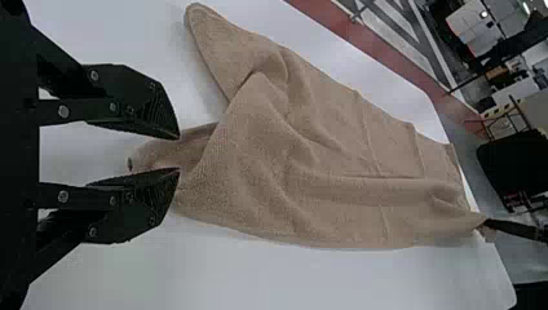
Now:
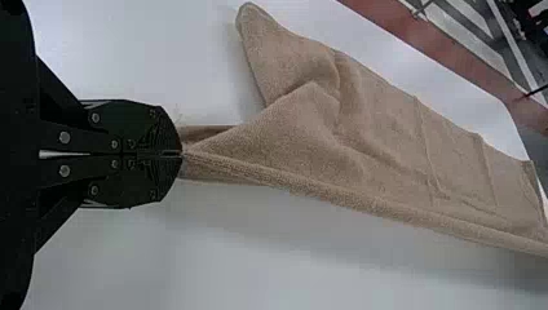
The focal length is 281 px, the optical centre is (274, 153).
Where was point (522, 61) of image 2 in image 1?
[444, 63]
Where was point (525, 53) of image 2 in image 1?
[445, 56]
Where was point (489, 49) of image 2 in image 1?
[416, 52]
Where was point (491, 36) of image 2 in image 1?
[418, 41]
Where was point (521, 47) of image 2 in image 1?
[442, 51]
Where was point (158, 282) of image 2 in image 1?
[97, 258]
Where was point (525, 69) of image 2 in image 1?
[446, 70]
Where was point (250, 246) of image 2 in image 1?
[194, 220]
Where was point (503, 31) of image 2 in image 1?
[427, 36]
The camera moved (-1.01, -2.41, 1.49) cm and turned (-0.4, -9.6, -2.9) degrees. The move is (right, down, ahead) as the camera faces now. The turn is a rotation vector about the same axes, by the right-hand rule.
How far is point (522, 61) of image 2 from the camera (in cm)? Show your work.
Match in image 1: (444, 63)
Lens distortion: small
Corrected for the turn = (444, 63) rotated by (0.4, 9.6, 2.9) degrees = (522, 60)
Parallax in y = 60 - 61 = -1 px, too small to triangulate
Depth ≈ 494.9 cm
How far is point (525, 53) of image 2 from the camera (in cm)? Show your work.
Match in image 1: (445, 56)
Lens distortion: small
Corrected for the turn = (445, 56) rotated by (0.4, 9.6, 2.9) degrees = (524, 52)
Parallax in x = 524 - 525 = -1 px, too small to triangulate
Depth ≈ 527.5 cm
